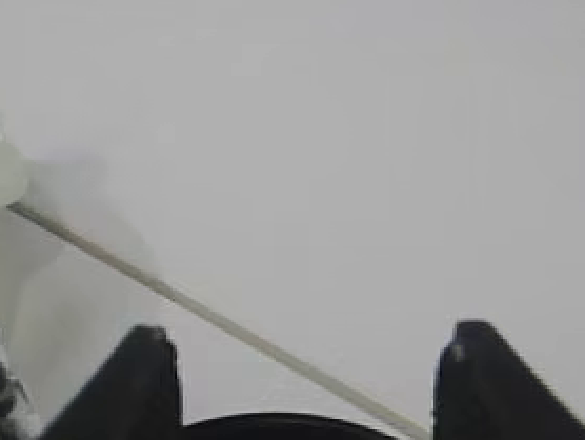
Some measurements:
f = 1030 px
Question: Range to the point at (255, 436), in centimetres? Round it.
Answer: It's 19 cm away.

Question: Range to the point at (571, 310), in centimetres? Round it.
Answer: It's 37 cm away.

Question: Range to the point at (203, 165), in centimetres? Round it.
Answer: It's 45 cm away.

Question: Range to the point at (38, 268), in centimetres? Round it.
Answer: It's 39 cm away.

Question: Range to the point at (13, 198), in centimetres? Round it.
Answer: It's 33 cm away.

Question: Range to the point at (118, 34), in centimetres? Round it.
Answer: It's 54 cm away.

